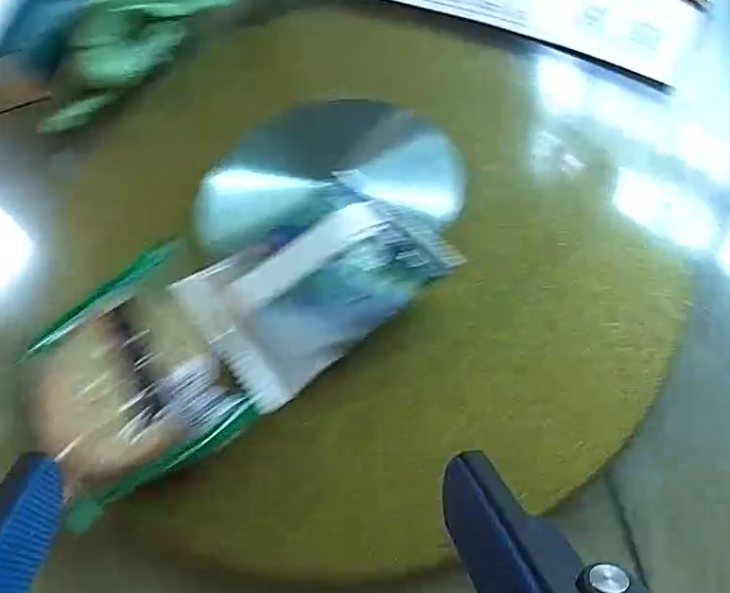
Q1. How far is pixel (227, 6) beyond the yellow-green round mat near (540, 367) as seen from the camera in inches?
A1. 6.3 in

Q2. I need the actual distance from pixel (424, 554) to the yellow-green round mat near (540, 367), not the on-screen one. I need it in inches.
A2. 3.0 in

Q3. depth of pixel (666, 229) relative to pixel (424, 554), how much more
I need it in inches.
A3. 1.6 in

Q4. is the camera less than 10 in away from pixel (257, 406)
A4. yes

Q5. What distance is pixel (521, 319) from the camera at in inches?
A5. 8.3 in

